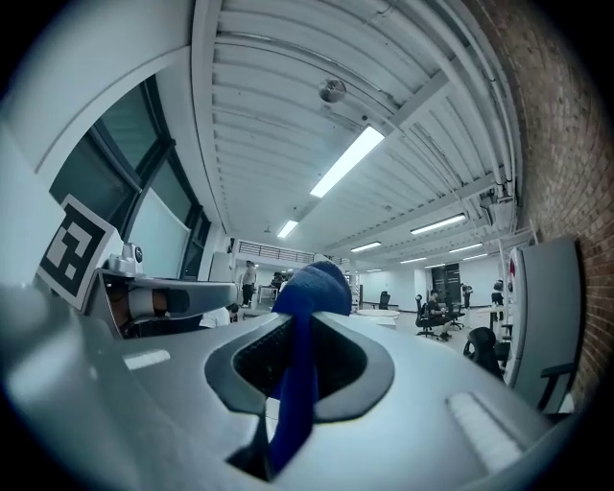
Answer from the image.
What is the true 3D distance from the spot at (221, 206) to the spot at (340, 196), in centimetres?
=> 255.5 centimetres
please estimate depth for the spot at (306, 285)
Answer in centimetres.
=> 11.2 centimetres
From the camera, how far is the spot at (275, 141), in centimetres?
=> 149.8 centimetres
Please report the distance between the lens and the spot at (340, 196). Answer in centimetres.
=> 246.4 centimetres
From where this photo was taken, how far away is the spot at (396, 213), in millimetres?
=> 2776 millimetres
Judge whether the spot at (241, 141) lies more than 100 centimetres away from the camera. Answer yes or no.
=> yes
